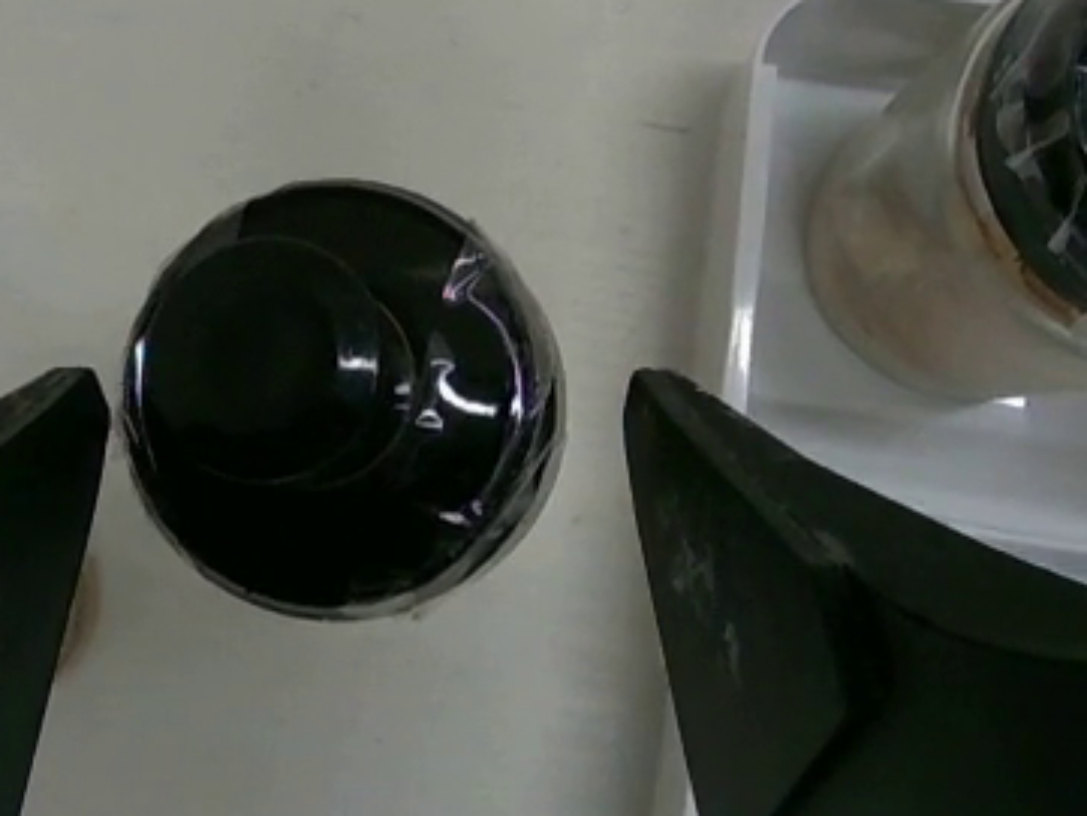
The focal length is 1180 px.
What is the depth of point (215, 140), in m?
0.272
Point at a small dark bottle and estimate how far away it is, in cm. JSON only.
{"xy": [341, 371], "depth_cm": 11.6}
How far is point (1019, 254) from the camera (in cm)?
16.4
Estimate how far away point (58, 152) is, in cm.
27.5
